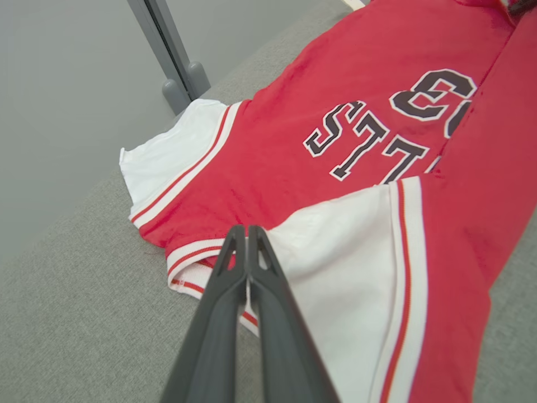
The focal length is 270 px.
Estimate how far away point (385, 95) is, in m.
0.236
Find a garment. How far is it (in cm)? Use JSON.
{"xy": [384, 157], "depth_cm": 20.5}
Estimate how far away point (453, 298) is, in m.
0.147
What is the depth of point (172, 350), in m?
0.176
